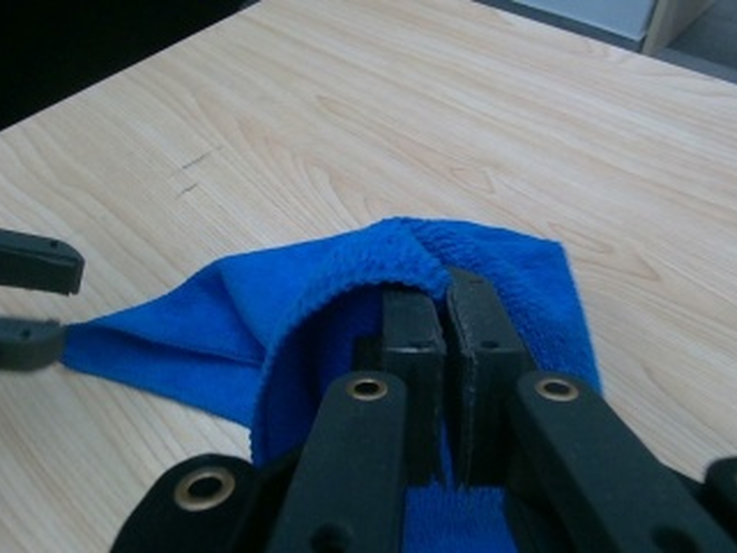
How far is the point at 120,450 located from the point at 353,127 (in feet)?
0.761

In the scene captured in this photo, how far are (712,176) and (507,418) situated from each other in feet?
0.931

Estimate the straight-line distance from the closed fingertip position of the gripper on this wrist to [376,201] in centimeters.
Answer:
18.8

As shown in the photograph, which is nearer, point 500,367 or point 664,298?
point 500,367

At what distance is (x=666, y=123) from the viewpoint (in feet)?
1.013

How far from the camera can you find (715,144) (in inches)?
11.52

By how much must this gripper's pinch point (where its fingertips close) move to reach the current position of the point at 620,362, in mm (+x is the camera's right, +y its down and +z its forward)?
(98, 32, 104)

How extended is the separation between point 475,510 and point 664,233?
17.8cm

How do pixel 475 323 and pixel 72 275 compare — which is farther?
pixel 72 275

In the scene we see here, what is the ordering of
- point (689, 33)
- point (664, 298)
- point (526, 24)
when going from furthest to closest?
point (689, 33) > point (526, 24) > point (664, 298)

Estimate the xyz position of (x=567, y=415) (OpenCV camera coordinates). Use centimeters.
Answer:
(2.5, 1.7, 6.1)

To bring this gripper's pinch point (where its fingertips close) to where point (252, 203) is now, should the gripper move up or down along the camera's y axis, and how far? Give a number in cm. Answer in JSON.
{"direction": "up", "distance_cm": 5.0}

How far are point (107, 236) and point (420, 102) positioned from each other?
0.218 metres

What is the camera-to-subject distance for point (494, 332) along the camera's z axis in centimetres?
8.0

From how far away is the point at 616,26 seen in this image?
1.305 m

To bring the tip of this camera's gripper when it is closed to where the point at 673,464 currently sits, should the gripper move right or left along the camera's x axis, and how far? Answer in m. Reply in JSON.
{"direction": "right", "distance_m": 0.105}

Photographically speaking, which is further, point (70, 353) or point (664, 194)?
point (664, 194)

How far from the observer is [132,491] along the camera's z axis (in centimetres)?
20.6

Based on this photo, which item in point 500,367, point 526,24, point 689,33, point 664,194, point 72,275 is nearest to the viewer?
point 500,367

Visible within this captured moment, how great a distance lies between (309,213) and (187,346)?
0.103m

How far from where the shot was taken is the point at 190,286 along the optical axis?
0.252 meters

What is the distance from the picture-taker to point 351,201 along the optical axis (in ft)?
0.967

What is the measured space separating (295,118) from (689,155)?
25.3 centimetres

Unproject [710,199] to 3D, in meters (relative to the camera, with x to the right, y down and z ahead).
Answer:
(0.189, -0.043, 0.267)

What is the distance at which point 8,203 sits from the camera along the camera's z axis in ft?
1.068

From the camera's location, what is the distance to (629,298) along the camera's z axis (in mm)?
235

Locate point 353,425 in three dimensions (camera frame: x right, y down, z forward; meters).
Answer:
(-0.002, 0.018, 0.062)
